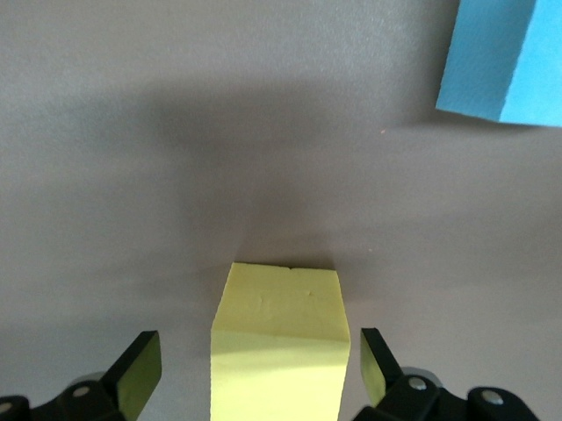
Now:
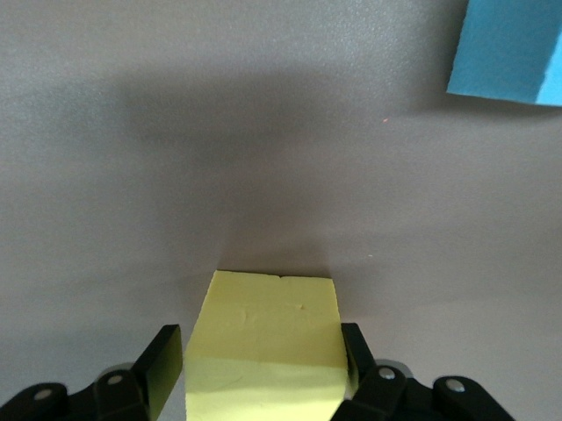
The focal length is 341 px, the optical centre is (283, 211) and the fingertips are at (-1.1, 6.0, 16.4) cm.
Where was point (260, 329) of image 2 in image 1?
[274, 311]
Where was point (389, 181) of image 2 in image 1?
[386, 184]
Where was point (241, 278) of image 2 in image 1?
[256, 269]
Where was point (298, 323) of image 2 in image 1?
[306, 306]
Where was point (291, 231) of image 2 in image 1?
[300, 228]
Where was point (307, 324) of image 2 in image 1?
[315, 307]
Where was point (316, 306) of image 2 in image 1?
[322, 293]
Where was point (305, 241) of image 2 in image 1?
[312, 236]
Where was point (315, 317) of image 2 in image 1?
[322, 302]
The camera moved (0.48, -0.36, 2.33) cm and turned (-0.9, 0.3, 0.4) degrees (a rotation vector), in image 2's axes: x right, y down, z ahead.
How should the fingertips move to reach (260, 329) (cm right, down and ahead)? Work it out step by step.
In image 1: (274, 311)
Lens distortion: small
With the camera's turn undone = (274, 311) rotated by (0.9, -0.3, -0.4) degrees = (273, 305)
Disparity in y = 305 − 329 = -24 px
Pixels from centre = 305 − 211 = 94 px
Depth = (focal length × move down − pixels from centre × move ahead) ÷ disparity = (341 × (-0.36) − 94 × 2.33) ÷ (-24) = (-122.76 − 219.02) ÷ (-24) = -341.78 ÷ (-24) = 14.2 cm
Right of the camera = (x − centre x) × depth ÷ focal length = (260 − 283) × 14.2 ÷ 341 = -1.0 cm
Down from the camera = (y − centre y) × depth ÷ focal length = (329 − 211) × 14.2 ÷ 341 = 4.9 cm
From the fingertips = (right, down, depth) − fingertips = (-1.0, 4.9, 14.2) − (-1.1, 6.0, 16.4) = (0.1, -1.1, -2.2) cm
Between the fingers? maybe
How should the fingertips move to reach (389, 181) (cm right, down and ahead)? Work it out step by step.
In image 1: (386, 184)
Lens distortion: small
With the camera's turn undone = (386, 184) rotated by (0.9, -0.3, -0.4) degrees = (384, 178)
Disparity in x = 384 − 389 = -5 px, too small to triangulate
Estimated depth ≈ 15.7 cm
Right of the camera = (x − centre x) × depth ÷ focal length = (389 − 283) × 15.7 ÷ 341 = 4.9 cm
Down from the camera = (y − centre y) × depth ÷ focal length = (181 − 211) × 15.7 ÷ 341 = -1.4 cm
From the fingertips = (right, down, depth) − fingertips = (4.9, -1.4, 15.7) − (-1.1, 6.0, 16.4) = (6.0, -7.4, -0.7) cm
Between the fingers? no
